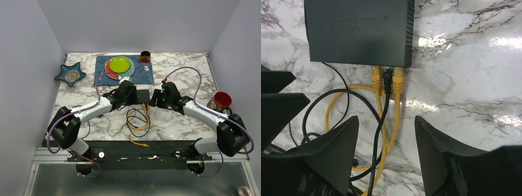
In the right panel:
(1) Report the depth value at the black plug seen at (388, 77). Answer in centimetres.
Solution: Its depth is about 20.8 centimetres.
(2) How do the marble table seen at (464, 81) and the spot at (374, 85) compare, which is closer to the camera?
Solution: The marble table seen at (464, 81) is nearer the lens.
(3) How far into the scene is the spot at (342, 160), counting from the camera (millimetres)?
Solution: Maybe 100 millimetres.
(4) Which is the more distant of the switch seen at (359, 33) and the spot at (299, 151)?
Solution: The farther one is the switch seen at (359, 33).
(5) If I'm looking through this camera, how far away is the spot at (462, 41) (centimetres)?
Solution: About 17.5 centimetres from the camera.
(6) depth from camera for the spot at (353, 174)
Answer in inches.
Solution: It's about 11.9 inches away.
